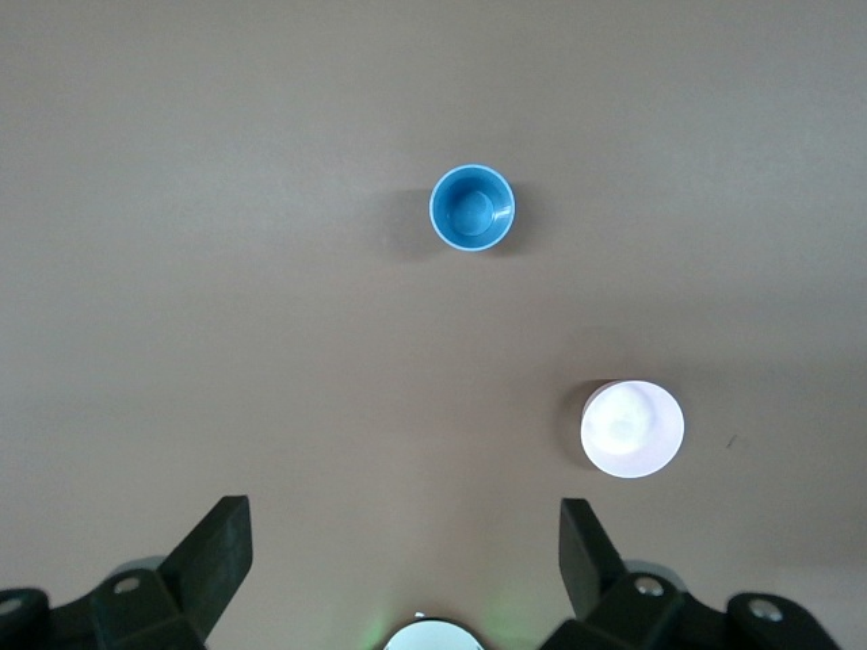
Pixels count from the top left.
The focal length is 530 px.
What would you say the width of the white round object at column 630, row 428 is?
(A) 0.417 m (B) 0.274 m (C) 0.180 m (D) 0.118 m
D
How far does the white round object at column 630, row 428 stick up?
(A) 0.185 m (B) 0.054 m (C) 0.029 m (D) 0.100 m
C
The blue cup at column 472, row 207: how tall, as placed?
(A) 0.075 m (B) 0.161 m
A
